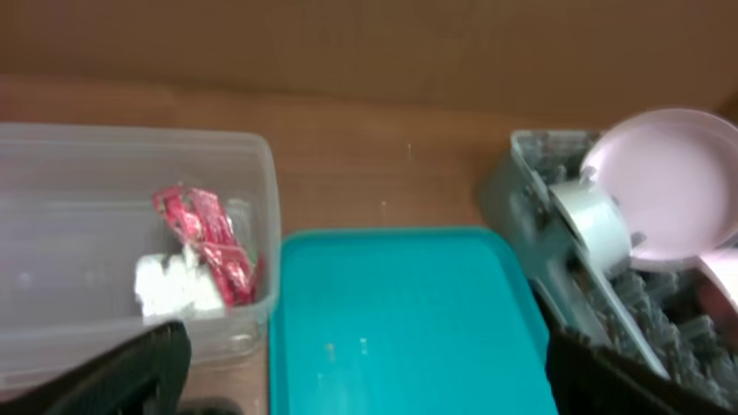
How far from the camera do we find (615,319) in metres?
0.361

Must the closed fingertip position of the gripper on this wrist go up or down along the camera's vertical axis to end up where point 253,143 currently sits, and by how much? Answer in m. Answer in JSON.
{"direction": "up", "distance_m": 0.098}

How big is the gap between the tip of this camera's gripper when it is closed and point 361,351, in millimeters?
295

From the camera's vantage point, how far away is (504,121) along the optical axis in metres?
0.681

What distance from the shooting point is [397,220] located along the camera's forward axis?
485mm

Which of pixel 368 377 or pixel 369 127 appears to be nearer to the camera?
pixel 368 377

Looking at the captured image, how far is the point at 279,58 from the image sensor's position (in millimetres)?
529

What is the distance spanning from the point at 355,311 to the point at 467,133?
38.1 centimetres

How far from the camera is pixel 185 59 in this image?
0.508 metres

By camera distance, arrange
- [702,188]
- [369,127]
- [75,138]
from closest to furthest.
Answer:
[75,138] → [702,188] → [369,127]

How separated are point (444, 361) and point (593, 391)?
0.330 m

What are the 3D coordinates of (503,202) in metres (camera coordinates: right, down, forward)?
(0.176, -0.009, 0.495)

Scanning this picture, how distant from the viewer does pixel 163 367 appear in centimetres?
8.3

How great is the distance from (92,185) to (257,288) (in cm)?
21.3

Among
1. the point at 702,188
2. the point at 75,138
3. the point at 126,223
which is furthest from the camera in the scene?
the point at 702,188

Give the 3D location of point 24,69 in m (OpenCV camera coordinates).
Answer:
(-0.449, -0.181, 0.483)

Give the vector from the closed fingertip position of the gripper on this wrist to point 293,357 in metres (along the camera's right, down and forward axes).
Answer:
(-0.071, 0.107, 0.257)

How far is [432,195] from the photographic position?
528 mm

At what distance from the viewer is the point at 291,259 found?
411 millimetres

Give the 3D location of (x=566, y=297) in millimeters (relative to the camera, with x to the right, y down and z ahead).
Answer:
(215, 97, 407)

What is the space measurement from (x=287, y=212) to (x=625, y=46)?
2.028 ft

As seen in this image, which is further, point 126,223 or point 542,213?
point 542,213

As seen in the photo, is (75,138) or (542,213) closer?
(75,138)

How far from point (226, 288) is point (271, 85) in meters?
0.341

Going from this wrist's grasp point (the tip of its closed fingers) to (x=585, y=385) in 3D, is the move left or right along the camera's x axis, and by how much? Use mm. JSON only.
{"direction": "right", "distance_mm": 47}

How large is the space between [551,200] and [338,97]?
355 mm

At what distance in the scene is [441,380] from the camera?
1.217 feet
